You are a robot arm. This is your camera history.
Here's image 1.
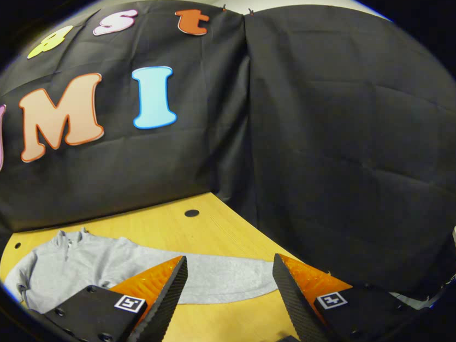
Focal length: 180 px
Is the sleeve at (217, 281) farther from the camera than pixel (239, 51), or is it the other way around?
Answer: pixel (239, 51)
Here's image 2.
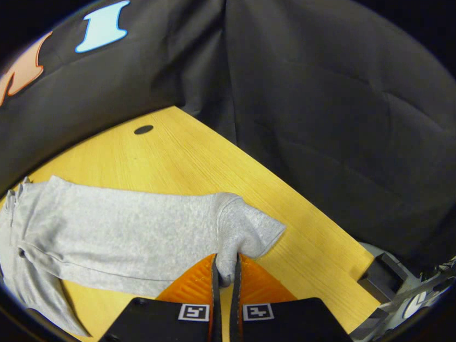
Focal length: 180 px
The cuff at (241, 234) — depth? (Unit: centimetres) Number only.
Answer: 15.5
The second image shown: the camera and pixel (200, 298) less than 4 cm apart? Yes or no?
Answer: no
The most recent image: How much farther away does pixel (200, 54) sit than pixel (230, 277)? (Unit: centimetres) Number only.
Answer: 41.5
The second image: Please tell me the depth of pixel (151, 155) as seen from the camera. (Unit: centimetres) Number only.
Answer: 33.2
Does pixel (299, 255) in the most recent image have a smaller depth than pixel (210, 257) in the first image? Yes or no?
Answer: yes
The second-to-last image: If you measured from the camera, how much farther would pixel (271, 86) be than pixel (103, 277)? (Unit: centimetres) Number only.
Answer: 49.5
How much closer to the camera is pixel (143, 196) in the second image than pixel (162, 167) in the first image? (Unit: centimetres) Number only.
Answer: 43.8
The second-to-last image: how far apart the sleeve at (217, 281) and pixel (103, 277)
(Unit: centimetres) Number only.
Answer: 26.0
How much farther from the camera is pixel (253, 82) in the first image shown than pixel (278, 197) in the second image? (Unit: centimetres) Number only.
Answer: 56.9
